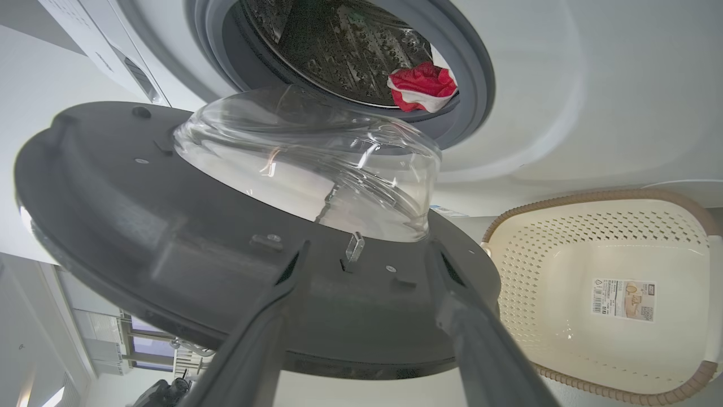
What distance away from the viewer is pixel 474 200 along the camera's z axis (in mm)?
594

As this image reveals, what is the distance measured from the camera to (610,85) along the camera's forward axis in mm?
187

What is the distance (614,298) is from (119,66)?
80.4 cm

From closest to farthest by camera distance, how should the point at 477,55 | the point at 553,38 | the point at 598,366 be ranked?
1. the point at 553,38
2. the point at 477,55
3. the point at 598,366

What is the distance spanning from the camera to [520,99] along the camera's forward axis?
0.862 ft

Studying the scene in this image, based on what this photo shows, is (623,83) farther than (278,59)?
No

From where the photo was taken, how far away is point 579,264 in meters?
0.464

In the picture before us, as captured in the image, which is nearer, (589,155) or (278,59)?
(589,155)

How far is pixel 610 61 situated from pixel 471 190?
0.361 meters

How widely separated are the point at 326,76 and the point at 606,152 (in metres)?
0.417

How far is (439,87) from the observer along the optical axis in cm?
40.4

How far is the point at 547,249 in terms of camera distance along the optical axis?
507 millimetres

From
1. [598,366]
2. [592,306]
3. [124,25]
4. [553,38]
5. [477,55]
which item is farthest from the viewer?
[592,306]

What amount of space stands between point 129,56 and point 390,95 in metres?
0.384

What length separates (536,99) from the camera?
0.253 m

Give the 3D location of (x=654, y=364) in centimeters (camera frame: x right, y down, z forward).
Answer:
(37.4, 20.7, 33.2)

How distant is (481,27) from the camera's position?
0.196 m

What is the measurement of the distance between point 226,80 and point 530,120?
0.378m

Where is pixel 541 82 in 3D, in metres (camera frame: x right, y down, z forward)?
(0.152, -0.102, 0.229)

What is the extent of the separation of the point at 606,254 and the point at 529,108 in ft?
1.069

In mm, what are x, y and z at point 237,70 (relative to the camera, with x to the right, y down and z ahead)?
(-161, -172, 353)

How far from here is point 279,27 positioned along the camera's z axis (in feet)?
1.428

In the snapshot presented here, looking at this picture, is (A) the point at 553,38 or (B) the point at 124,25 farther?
(B) the point at 124,25
